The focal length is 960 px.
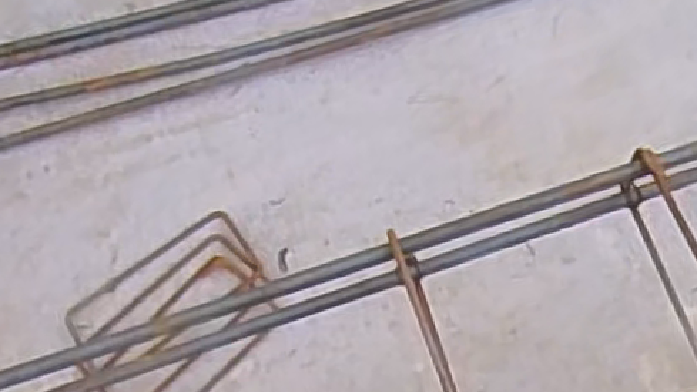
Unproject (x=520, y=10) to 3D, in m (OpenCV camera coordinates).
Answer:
(0.147, -0.158, 0.821)

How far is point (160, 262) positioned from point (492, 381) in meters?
0.272

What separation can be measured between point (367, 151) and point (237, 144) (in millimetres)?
107

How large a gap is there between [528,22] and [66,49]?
393mm

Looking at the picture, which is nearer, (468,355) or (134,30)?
(468,355)

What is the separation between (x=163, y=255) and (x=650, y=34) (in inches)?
17.41

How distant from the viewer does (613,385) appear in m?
0.707

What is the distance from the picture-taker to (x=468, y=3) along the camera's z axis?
2.726ft

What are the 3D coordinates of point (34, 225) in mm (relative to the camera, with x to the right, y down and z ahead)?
(-251, 24, 774)

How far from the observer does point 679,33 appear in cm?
80.9

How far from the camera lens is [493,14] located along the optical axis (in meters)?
0.823

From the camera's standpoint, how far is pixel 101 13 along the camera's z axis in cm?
83.4

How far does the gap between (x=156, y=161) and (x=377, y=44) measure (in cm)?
21.2

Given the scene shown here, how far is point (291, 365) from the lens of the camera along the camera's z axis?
723 mm

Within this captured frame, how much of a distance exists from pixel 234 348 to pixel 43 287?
159mm

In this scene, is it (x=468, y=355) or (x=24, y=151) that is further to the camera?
(x=24, y=151)

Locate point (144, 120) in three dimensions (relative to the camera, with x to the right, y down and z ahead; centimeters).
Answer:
(-17.0, -6.3, 80.3)

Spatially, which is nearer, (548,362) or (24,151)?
(548,362)

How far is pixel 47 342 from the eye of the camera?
0.738 meters

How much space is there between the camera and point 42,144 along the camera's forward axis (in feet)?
2.619

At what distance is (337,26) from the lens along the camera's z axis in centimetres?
83.0
